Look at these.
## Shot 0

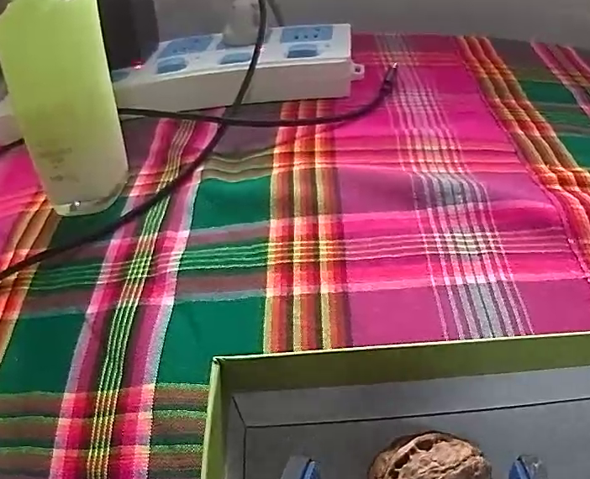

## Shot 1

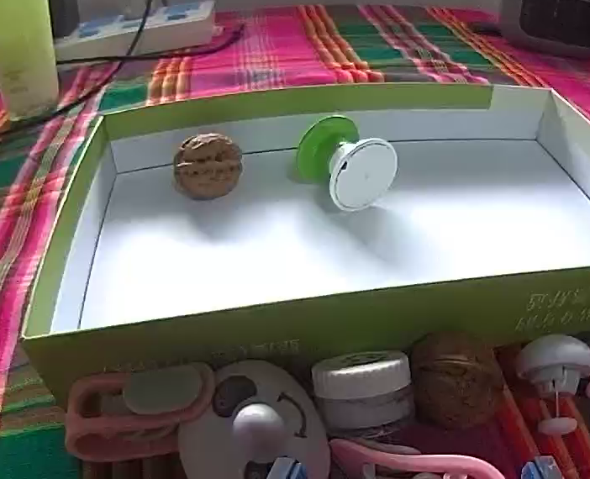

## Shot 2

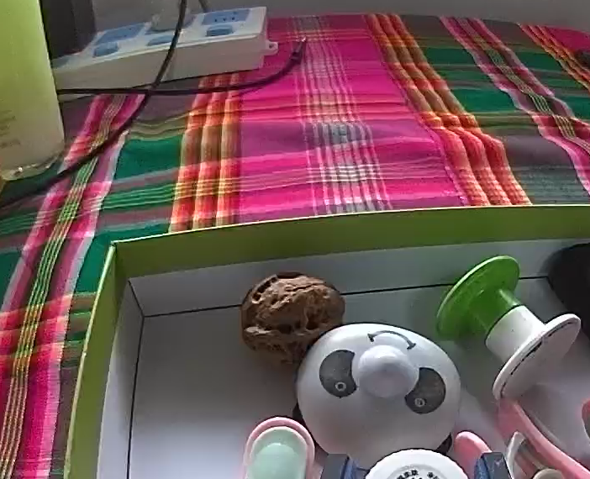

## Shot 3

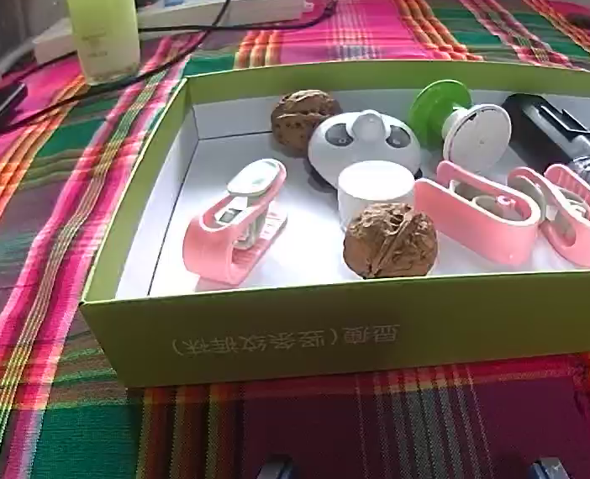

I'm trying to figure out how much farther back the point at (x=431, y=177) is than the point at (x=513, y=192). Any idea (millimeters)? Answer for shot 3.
38 mm

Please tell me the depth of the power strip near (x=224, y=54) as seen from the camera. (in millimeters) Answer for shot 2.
330 mm

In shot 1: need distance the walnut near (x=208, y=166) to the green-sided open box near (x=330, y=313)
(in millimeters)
110 mm

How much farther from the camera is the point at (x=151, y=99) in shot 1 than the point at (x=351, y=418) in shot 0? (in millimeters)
193 mm

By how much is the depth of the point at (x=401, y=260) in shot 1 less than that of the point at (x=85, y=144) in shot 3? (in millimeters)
77 mm

